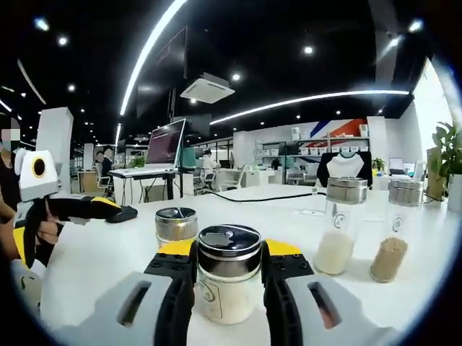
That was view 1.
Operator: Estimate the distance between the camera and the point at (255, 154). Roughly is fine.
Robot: 5.8 m.
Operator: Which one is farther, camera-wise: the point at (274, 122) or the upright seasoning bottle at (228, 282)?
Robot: The point at (274, 122) is deeper.
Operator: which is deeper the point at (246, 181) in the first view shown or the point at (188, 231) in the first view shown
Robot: My answer is the point at (246, 181) in the first view shown.
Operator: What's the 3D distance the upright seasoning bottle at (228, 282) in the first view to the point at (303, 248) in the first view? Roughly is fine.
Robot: About 0.2 m apart.
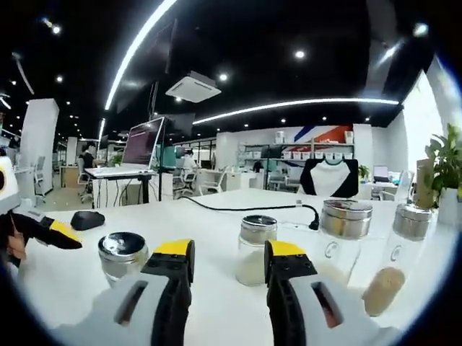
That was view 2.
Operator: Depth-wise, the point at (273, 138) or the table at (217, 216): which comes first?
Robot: Going with the table at (217, 216).
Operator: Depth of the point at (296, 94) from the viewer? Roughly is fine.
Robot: It's roughly 3.4 m from the lens.
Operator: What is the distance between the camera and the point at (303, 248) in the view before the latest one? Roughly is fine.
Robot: The depth is 0.2 m.
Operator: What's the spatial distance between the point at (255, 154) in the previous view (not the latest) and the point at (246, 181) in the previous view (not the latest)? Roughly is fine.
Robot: Just about 2.5 m.
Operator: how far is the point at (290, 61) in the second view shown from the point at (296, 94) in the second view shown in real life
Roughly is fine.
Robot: I get 1.4 m.
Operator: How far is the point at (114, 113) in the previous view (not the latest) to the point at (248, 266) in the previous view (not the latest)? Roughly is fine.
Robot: approx 5.8 m
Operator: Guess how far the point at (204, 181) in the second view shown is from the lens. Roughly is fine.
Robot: Close to 3.9 m.
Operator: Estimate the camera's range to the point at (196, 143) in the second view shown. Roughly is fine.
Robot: Roughly 5.9 m from the viewpoint.
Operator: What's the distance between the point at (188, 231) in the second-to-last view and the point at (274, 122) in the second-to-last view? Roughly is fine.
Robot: ~5.7 m
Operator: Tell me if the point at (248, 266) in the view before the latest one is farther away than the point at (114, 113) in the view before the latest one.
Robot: no
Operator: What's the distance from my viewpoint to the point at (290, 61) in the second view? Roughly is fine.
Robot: Roughly 2.2 m.
